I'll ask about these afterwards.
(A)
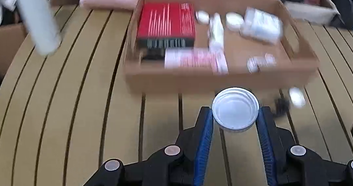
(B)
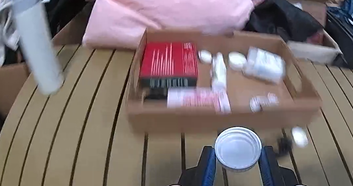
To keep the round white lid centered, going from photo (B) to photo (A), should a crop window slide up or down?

Up.

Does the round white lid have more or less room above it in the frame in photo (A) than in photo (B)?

Less.

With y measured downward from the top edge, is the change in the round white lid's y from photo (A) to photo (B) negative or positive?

Positive.

